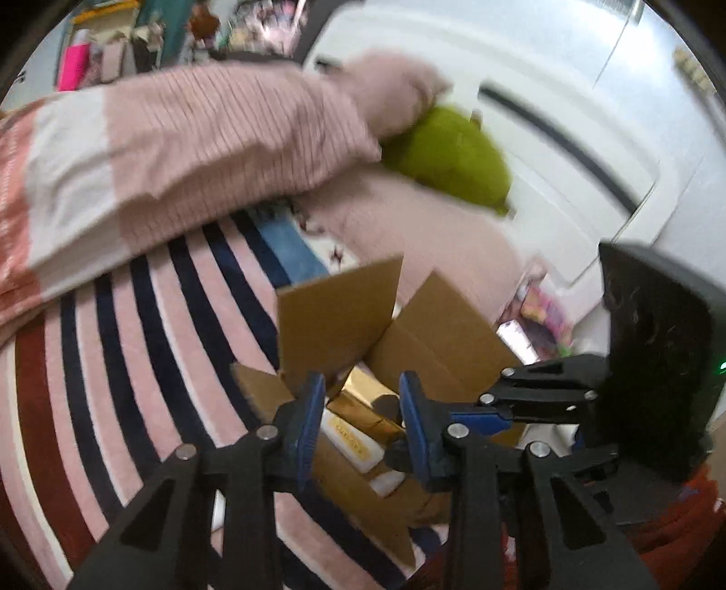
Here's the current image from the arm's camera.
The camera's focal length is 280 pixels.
Q: i need the depth for point <142, 384>
Give it in millimetres. Format: JSON
A: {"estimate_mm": 233}
Q: Would point <522, 383> be farther from the viewpoint than point <557, 180>? Format: JSON
A: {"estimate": false}
Q: Point <347, 432> closer than point <585, 349>? Format: JSON
A: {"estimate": true}
Q: What's the camera depth reading for point <514, 272>? Give it in millimetres. Format: JSON
A: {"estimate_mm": 501}
Q: Can you tell how far point <504, 218> is from the camera? Give it in millimetres. Format: JSON
A: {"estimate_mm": 586}
Q: Estimate, in the real 3D scene, the distance from point <347, 432> to point <522, 383>. Give it in millimetres. Format: JSON
A: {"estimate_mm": 198}
